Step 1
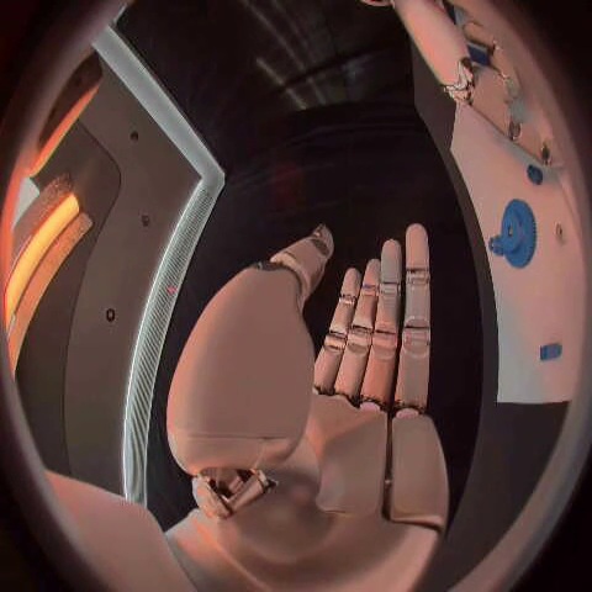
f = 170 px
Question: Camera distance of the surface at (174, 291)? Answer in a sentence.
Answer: Measured from the camera, the surface at (174, 291) is 43.8 inches away.

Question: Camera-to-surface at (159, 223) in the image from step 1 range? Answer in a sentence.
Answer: The z-distance from the camera to the surface at (159, 223) in the image from step 1 is 39.5 inches.

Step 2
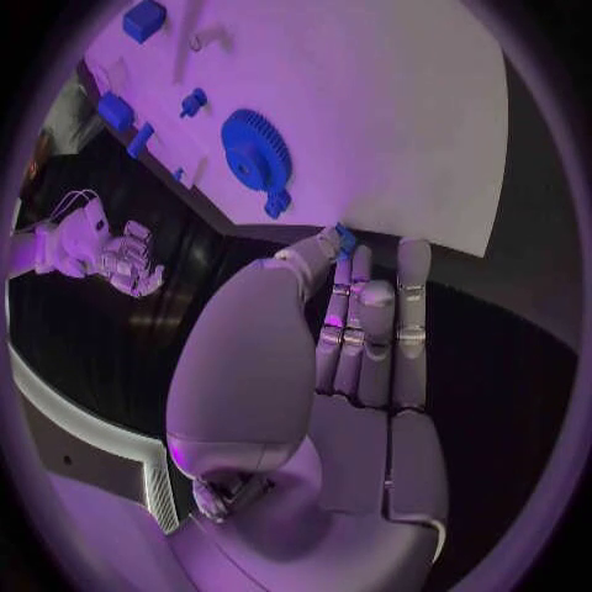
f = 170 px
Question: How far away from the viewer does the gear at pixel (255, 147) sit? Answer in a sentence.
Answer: The camera sees the gear at pixel (255, 147) at a depth of 3.7 inches.

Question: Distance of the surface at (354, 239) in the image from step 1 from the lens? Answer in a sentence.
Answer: The surface at (354, 239) in the image from step 1 lies at roughly 26.3 inches from the camera.

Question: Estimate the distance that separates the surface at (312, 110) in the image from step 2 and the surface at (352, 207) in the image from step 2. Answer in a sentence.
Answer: The distance of the surface at (312, 110) in the image from step 2 from the surface at (352, 207) in the image from step 2 is about 2.6 inches.

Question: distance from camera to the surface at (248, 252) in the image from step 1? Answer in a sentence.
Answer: The photo places the surface at (248, 252) in the image from step 1 at a depth of 36.8 inches.

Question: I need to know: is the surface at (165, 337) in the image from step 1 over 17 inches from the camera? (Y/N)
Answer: Y

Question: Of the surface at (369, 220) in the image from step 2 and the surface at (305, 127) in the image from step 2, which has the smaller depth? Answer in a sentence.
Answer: Of the surface at (369, 220) in the image from step 2 and the surface at (305, 127) in the image from step 2, the camera is closer to the surface at (305, 127) in the image from step 2.

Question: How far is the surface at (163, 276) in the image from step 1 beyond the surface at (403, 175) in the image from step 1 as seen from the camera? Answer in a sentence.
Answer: The depth of the surface at (163, 276) in the image from step 1 exceeds that of the surface at (403, 175) in the image from step 1 by 15.6 inches.

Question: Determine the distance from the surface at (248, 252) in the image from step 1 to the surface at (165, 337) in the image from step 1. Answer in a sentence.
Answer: The distance separating the surface at (248, 252) in the image from step 1 and the surface at (165, 337) in the image from step 1 is roughly 36.2 inches.

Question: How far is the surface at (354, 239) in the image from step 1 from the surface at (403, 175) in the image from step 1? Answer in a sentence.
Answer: Going straight from the surface at (354, 239) in the image from step 1 to the surface at (403, 175) in the image from step 1 covers 15.6 inches.

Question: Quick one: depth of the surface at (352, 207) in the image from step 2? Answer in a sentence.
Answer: The depth of the surface at (352, 207) in the image from step 2 is 4.7 inches.

